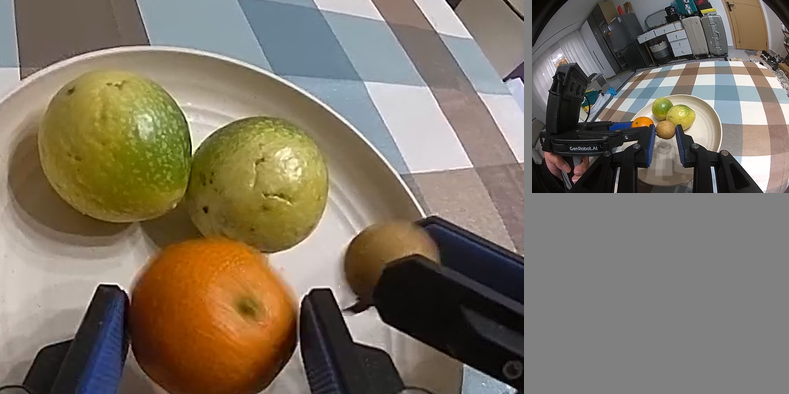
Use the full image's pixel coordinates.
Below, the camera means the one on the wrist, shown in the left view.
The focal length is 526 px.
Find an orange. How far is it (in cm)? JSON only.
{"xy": [212, 318], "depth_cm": 11.0}
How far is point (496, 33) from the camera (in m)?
1.16
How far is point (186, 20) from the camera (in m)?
0.28
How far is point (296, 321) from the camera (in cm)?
12.4
